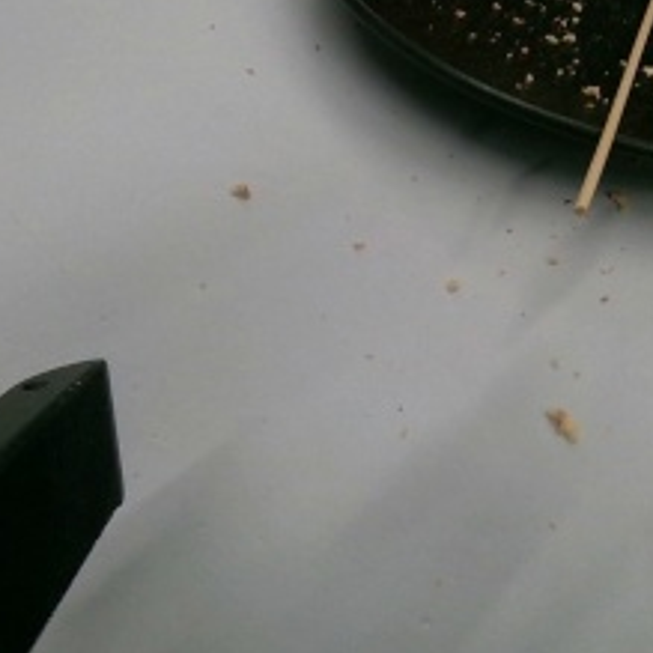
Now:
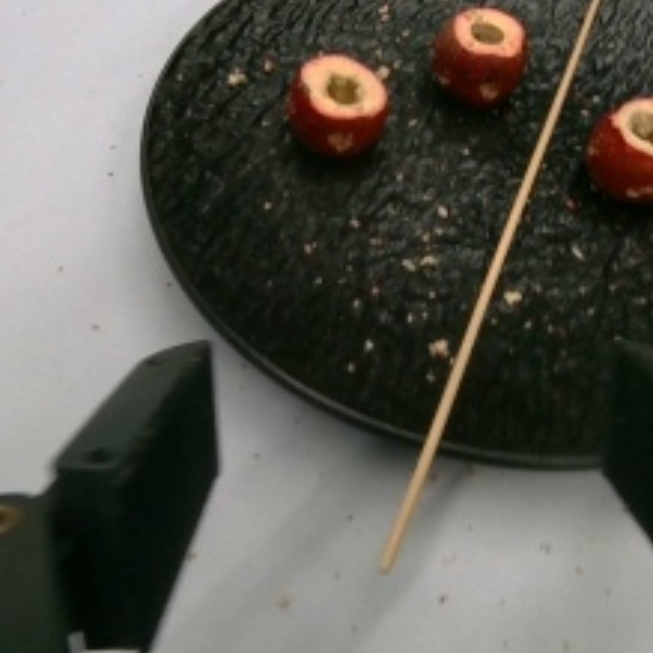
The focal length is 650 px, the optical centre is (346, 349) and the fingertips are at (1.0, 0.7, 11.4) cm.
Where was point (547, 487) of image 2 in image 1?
out of view
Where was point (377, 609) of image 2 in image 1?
[543, 301]
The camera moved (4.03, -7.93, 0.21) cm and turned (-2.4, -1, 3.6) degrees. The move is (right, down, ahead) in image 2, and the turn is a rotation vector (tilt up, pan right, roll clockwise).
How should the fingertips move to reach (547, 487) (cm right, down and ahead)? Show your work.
Match in image 1: out of view, so can't triangulate
Depth ≈ 16.2 cm
Right of the camera = (x - centre x) * depth / focal length = (547 - 346) * 16.2 / 650 = 5.0 cm
Down from the camera = (y - centre y) * depth / focal length = (487 - 349) * 16.2 / 650 = 3.4 cm
Offset = (right, down, depth) - fingertips = (5.0, 3.4, 16.2) - (1.0, 0.7, 11.4) = (4.0, 2.7, 4.8) cm
If I closed now, would that point be between the fingertips? no
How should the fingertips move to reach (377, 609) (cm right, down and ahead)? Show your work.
Match in image 1: (543, 301)
Lens distortion: small
Corrected for the turn = (543, 301) rotated by (2.4, 1, -3.6) degrees = (552, 260)
Parallax in y = 260 - 609 = -349 px
Pixels from centre = 260 - 349 = -89 px
Depth = (focal length * move down - pixels from centre * move ahead) / parallax = (650 * (-7.93) - (-89) * 0.21) / (-349) = (-5154.5 - (-18.69)) / (-349) = -5135.81 / (-349) = 14.7 cm
Right of the camera = (x - centre x) * depth / focal length = (377 - 346) * 14.7 / 650 = 0.7 cm
Down from the camera = (y - centre y) * depth / focal length = (609 - 349) * 14.7 / 650 = 5.9 cm
Offset = (right, down, depth) - fingertips = (0.7, 5.9, 14.7) - (1.0, 0.7, 11.4) = (-0.3, 5.2, 3.3) cm
If I closed now, would that point be between the fingertips? no
